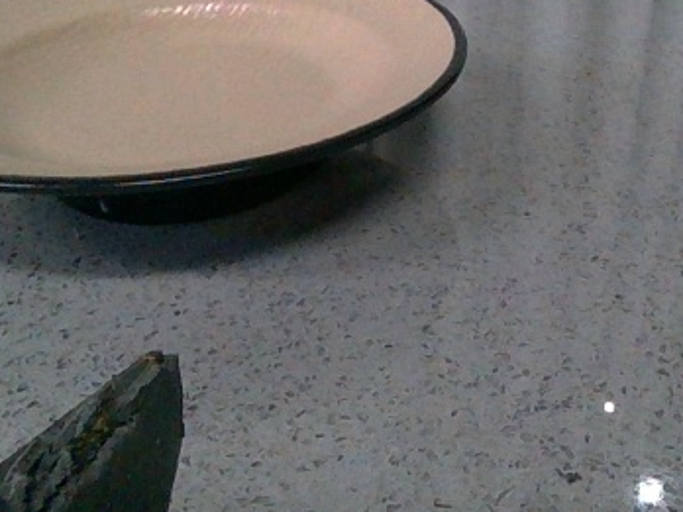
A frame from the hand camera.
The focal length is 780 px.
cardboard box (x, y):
Not in the image.
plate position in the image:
(144,75)
